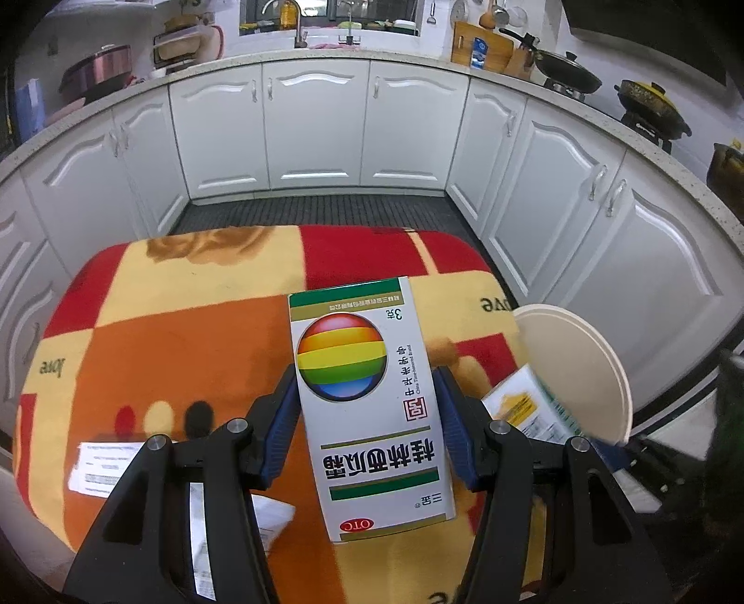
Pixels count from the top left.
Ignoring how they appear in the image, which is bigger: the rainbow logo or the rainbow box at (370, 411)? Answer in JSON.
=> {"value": "rainbow box"}
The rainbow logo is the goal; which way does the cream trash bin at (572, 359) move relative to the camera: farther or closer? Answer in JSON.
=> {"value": "closer"}
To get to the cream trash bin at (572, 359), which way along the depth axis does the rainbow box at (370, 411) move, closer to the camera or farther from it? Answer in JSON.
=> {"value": "farther"}
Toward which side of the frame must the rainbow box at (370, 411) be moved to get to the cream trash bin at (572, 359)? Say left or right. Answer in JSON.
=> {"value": "right"}
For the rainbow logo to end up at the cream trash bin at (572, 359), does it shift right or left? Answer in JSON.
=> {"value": "right"}
